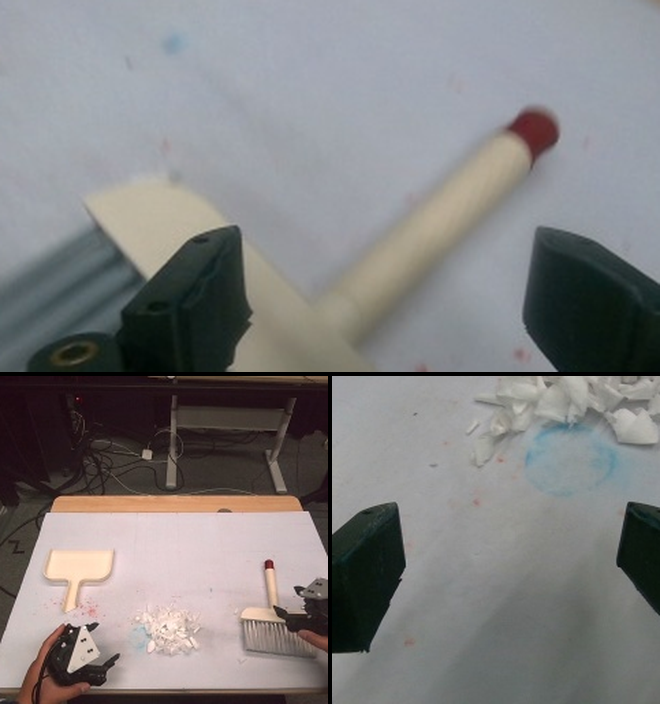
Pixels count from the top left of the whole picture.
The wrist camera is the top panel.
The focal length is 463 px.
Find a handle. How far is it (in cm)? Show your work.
Pixel: (432, 234)
Edges: (422, 204), (458, 239)
Apparent size = sqrt((458 - 422)**2 + (239 - 204)**2) = 50 px
Physical size ~ 2.1 cm
Distance from the camera = focal length * physical size / apparent size = 463 * 2.1 / 50 = 19.4 cm
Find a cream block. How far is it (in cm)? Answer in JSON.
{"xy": [304, 361], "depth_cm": 14.0}
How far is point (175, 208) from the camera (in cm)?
16.6
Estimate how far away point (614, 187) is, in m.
0.222
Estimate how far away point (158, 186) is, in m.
0.173
